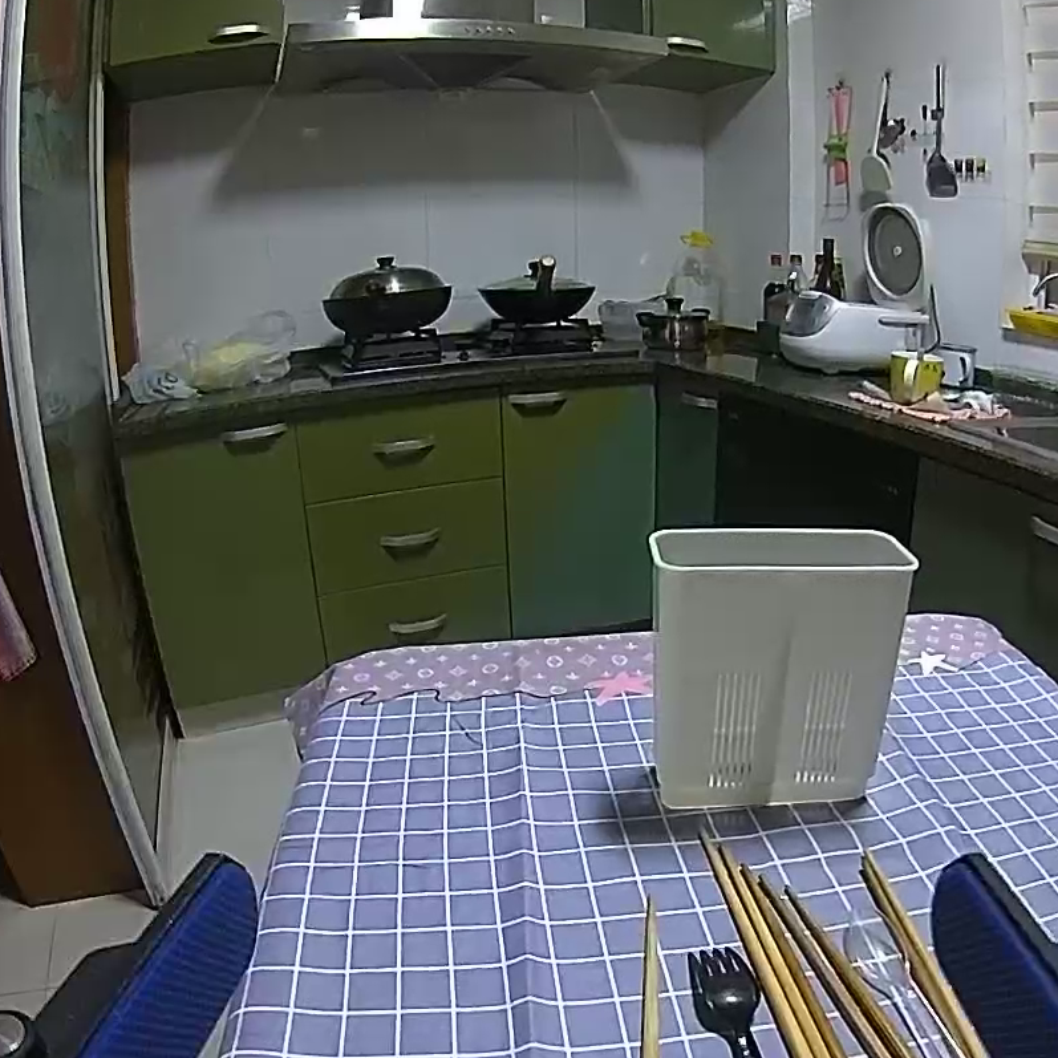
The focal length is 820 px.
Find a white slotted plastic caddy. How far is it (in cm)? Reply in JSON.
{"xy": [779, 627], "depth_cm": 43.1}
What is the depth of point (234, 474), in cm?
163.2
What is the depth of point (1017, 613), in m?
1.073
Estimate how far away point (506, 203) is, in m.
2.111
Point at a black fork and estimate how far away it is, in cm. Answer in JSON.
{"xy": [720, 975], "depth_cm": 36.1}
